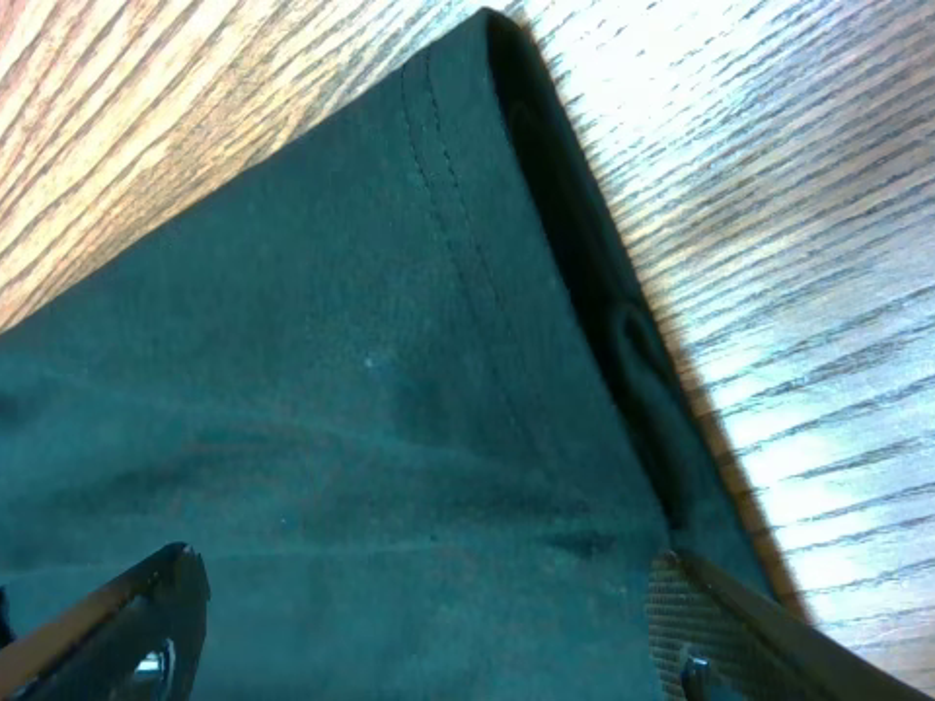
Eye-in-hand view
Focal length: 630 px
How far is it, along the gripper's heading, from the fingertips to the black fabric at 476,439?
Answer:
Roughly 6.5 centimetres.
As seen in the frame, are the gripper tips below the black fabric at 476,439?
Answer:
Yep.
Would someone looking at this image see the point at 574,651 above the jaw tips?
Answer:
Nope.
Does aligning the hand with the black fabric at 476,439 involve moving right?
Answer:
yep
